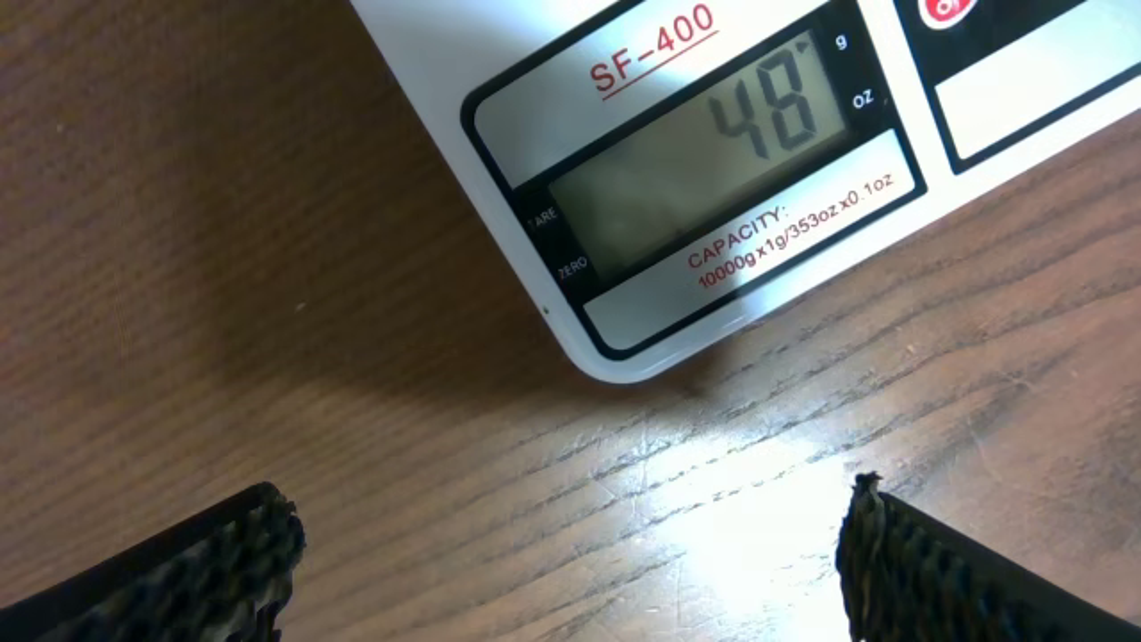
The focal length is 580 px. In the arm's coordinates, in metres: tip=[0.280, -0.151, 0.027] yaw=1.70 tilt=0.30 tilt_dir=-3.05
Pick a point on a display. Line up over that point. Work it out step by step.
Display: at (758, 123)
Where the gripper would land: (565, 441)
Offset right in the picture ~ 0.034 m
Offset up in the picture ~ 0.067 m
Picture right, in the arm's axes = (cos(yaw), sin(yaw)) = (cos(1.70), sin(1.70)) = (-0.129, 0.992)
Picture up, in the arm's axes = (-sin(yaw), cos(yaw)) = (-0.992, -0.129)
Move = offset right * picture right + offset up * picture up = 0.034 * (-0.129, 0.992) + 0.067 * (-0.992, -0.129) = (-0.071, 0.025) m
Target = tip + move = (0.280, -0.151) + (-0.071, 0.025) = (0.209, -0.126) m
Distance to move = sqrt((-0.071)**2 + 0.025**2) = 0.075 m
Lined up to begin with (within 0.02 m)? 0.075 >= 0.02, so no
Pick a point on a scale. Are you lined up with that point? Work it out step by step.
Scale: at (699, 145)
Where the gripper would land: (565, 441)
Offset right in the picture ~ 0.023 m
Offset up in the picture ~ 0.064 m
Picture right, in the arm's axes = (cos(yaw), sin(yaw)) = (cos(1.70), sin(1.70)) = (-0.129, 0.992)
Picture up, in the arm's axes = (-sin(yaw), cos(yaw)) = (-0.992, -0.129)
Move = offset right * picture right + offset up * picture up = 0.023 * (-0.129, 0.992) + 0.064 * (-0.992, -0.129) = (-0.066, 0.015) m
Target = tip + move = (0.280, -0.151) + (-0.066, 0.015) = (0.214, -0.136) m
Distance to move = sqrt((-0.066)**2 + 0.015**2) = 0.068 m
Lined up (within 0.02 m)? 0.068 >= 0.02, so no
